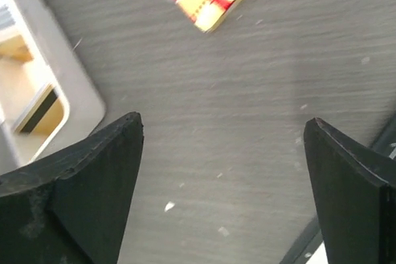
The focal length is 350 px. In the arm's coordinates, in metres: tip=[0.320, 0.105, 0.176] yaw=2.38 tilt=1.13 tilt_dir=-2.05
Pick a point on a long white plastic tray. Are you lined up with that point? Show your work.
Long white plastic tray: pixel (74, 85)
Spot straight below the gripper: (323, 132)
Gap right in the picture ≈ -0.264 m
Gap up in the picture ≈ 0.052 m
Picture right, in the arm's axes = (cos(yaw), sin(yaw)) = (cos(2.38), sin(2.38)) = (-0.724, 0.690)
Picture up, in the arm's axes = (-sin(yaw), cos(yaw)) = (-0.690, -0.724)
Move = gap right * picture right + gap up * picture up = -0.264 * (-0.724, 0.690) + 0.052 * (-0.690, -0.724) = (0.155, -0.220) m
Goal = tip + move = (0.320, 0.105) + (0.155, -0.220) = (0.475, -0.115) m
Length of the move = sqrt(0.155^2 + (-0.220)^2) = 0.269 m
Lined up (within 0.02 m)? 0.269 >= 0.02, so no
